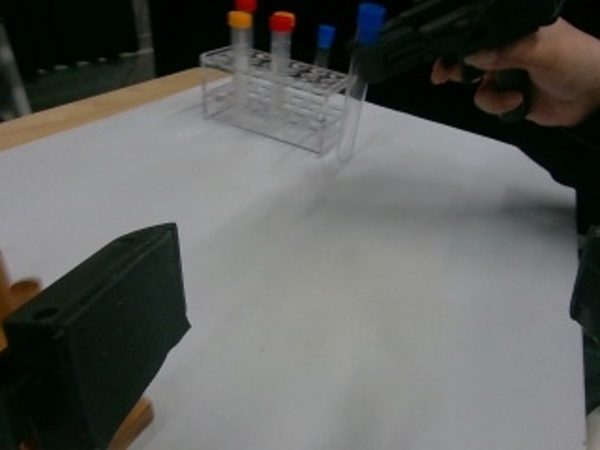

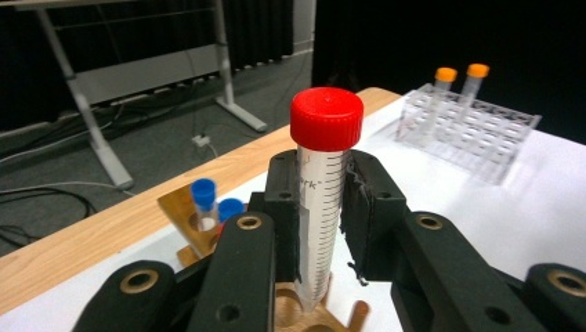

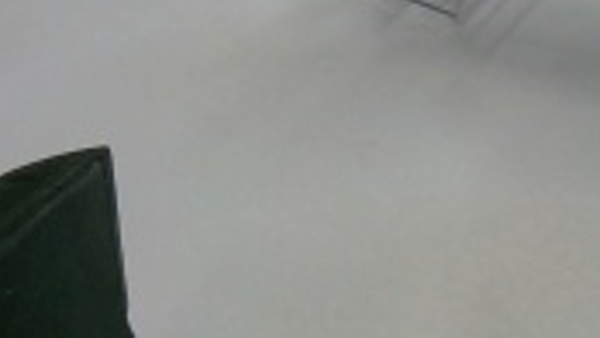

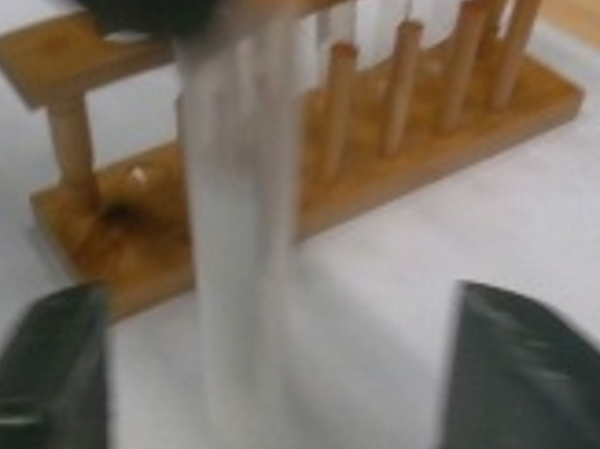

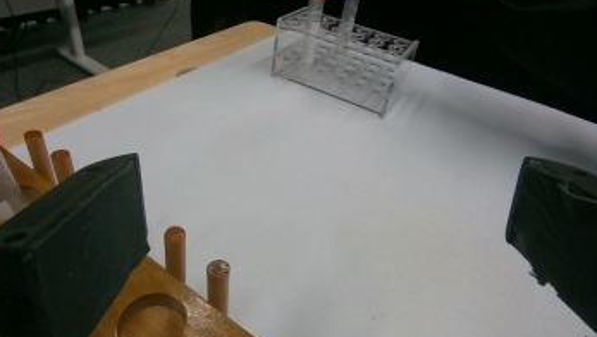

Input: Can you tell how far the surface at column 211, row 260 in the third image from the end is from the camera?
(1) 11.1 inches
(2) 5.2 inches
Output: 1
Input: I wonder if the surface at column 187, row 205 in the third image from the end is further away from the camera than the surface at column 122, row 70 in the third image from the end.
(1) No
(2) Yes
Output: 1
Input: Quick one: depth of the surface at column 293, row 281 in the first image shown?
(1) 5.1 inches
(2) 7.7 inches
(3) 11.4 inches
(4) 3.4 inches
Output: 3
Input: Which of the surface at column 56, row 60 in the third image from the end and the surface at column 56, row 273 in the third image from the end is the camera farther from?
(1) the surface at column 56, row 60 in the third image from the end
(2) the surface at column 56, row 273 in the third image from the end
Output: 1
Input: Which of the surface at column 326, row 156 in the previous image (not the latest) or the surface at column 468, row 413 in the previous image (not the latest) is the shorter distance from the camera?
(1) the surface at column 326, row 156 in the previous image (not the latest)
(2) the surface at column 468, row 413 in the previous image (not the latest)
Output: 2
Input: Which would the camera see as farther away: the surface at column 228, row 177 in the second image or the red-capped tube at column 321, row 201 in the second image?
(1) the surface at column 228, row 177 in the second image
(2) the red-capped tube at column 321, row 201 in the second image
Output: 1
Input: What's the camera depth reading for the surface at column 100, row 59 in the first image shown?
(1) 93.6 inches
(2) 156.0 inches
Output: 1
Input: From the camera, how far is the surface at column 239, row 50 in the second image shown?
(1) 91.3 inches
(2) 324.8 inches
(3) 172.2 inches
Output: 1
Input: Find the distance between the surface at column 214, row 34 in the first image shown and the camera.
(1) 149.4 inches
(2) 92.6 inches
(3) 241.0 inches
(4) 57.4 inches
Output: 4
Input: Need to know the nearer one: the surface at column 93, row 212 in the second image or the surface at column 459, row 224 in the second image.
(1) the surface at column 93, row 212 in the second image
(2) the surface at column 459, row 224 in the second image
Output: 2
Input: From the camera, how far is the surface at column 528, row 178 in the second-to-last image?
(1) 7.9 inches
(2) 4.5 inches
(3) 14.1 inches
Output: 3
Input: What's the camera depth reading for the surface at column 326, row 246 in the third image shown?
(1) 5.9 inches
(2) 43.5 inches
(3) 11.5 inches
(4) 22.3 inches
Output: 3
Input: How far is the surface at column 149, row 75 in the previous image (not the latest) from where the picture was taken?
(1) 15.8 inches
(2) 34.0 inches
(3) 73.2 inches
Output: 1
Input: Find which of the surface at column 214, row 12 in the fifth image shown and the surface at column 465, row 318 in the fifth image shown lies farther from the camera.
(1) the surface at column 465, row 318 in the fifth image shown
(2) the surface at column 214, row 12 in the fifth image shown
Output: 2
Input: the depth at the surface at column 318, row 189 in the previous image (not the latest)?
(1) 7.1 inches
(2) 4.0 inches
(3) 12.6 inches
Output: 3
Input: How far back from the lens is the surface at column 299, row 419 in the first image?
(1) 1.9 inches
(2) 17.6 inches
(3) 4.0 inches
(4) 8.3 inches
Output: 4
